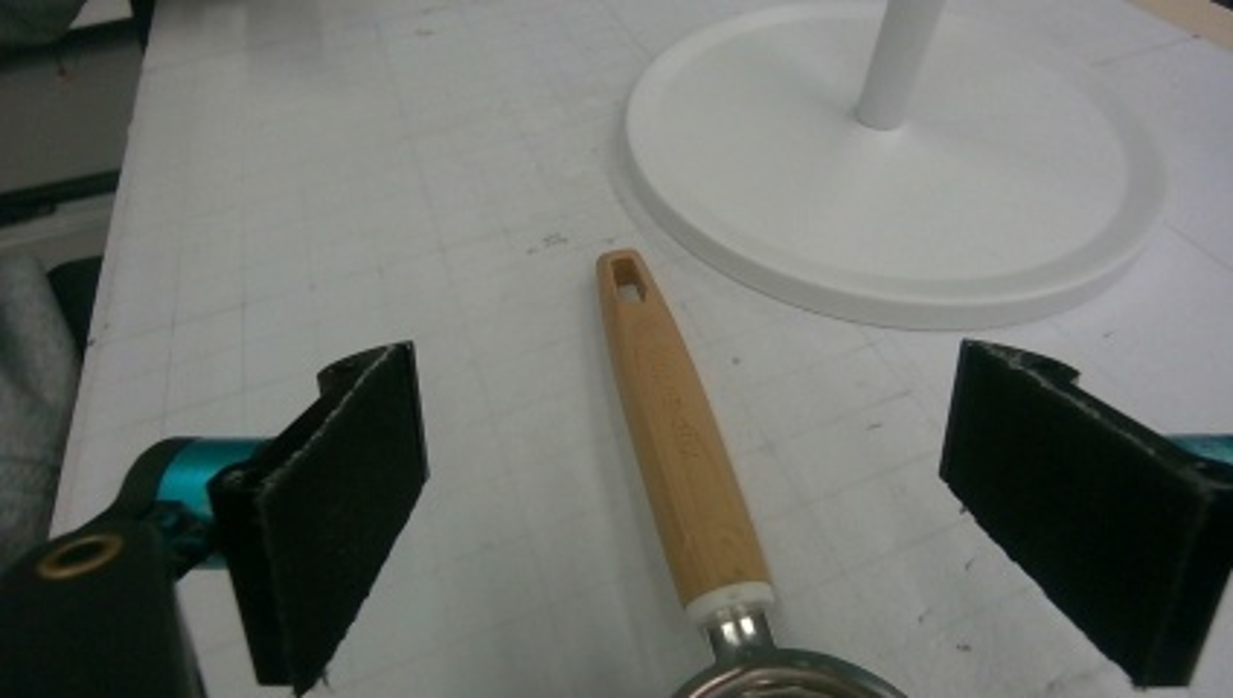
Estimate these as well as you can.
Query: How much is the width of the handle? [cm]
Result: 2.1 cm wide.
